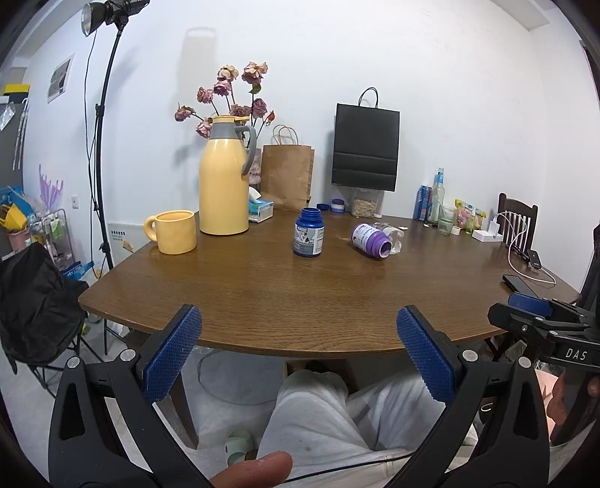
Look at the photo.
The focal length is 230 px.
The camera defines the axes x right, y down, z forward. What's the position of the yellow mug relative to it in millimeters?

-253, -21, 426

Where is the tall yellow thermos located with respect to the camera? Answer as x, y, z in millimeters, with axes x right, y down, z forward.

-178, -147, 522

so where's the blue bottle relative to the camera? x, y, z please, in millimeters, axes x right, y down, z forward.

21, -18, 474

